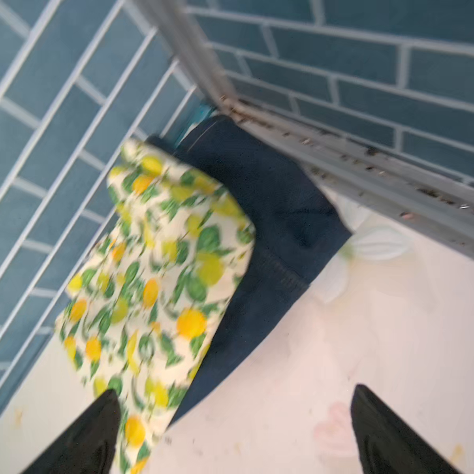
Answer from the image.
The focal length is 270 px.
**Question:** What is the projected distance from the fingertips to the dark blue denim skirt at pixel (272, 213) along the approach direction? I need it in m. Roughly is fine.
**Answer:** Approx. 0.16 meters.

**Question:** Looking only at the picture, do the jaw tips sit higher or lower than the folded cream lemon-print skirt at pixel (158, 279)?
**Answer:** Lower.

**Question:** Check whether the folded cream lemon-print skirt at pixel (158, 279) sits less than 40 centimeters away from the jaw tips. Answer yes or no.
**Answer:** Yes.

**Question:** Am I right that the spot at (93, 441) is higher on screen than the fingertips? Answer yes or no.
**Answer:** No.

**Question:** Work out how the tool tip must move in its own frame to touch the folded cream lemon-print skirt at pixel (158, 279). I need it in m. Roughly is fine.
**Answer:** Left by 0.06 meters, down by 0.04 meters, forward by 0.13 meters.

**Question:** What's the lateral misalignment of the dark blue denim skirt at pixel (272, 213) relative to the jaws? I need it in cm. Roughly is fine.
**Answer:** Right by 4 centimeters.

